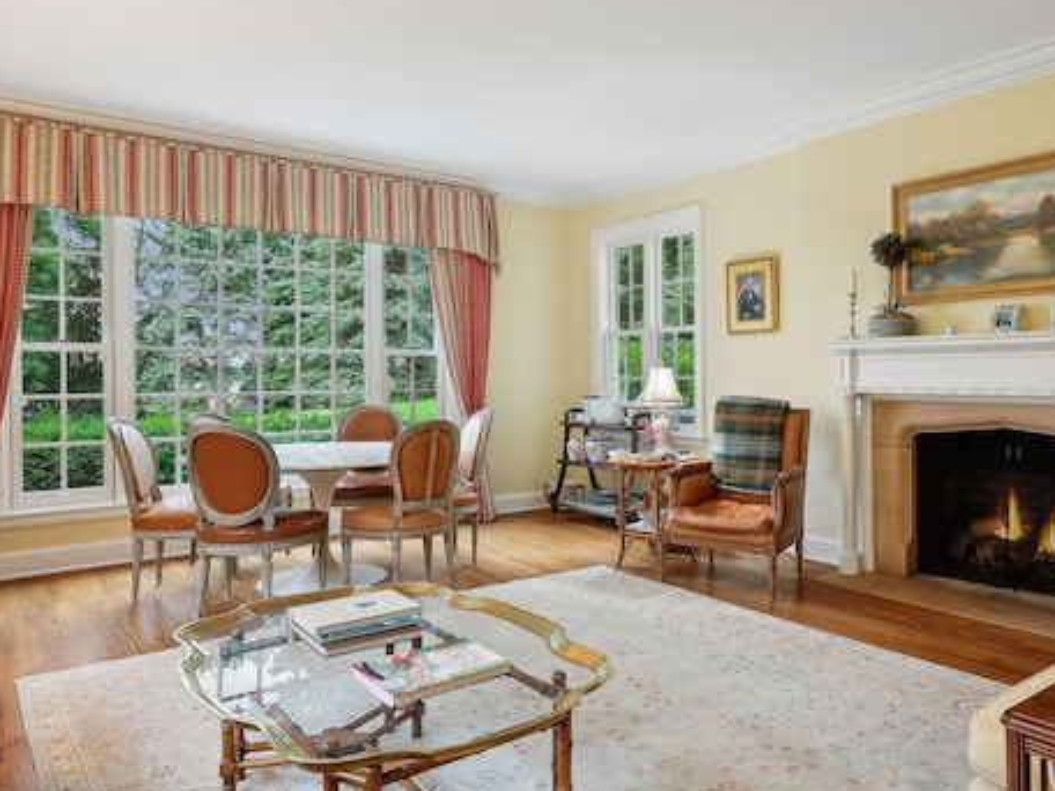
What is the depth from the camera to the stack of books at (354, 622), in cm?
236.5
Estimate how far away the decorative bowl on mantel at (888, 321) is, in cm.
445.3
